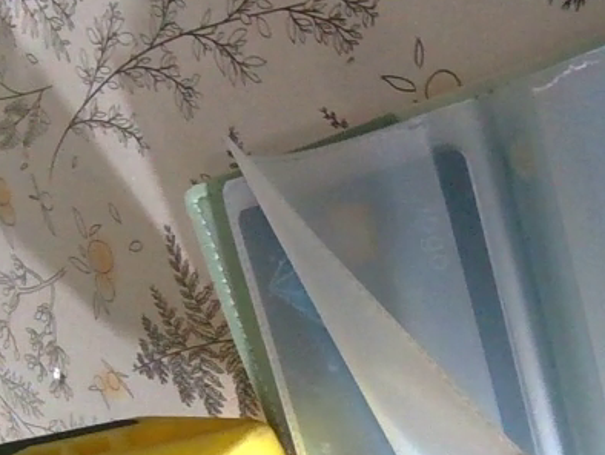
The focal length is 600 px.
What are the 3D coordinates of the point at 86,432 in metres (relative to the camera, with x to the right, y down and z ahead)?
(-0.053, 0.051, 0.150)

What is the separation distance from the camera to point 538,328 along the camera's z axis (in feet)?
0.353

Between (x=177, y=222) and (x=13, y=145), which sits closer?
(x=177, y=222)

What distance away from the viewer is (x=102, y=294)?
198 mm

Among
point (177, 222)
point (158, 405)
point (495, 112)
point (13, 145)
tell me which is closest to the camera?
point (495, 112)

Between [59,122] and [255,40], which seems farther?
[59,122]

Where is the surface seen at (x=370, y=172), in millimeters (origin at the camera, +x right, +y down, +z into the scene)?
(14, -11, 121)

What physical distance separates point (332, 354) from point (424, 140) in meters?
0.052

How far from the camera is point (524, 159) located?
0.104m

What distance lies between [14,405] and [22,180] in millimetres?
104

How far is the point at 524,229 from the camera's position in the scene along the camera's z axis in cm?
10.6

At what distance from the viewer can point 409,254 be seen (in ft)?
0.389

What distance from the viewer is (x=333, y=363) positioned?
0.135 meters

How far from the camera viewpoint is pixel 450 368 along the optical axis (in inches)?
4.64

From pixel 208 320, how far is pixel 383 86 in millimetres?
83

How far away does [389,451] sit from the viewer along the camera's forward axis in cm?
13.0

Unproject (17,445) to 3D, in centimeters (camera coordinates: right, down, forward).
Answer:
(-6.9, 5.3, 14.6)

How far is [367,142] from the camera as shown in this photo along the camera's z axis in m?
0.121

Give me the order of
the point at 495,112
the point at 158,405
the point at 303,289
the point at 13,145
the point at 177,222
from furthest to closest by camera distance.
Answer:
the point at 13,145, the point at 158,405, the point at 177,222, the point at 303,289, the point at 495,112

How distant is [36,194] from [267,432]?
0.121 m

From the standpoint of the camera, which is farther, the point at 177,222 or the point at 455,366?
the point at 177,222

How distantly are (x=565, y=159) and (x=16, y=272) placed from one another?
0.202 m
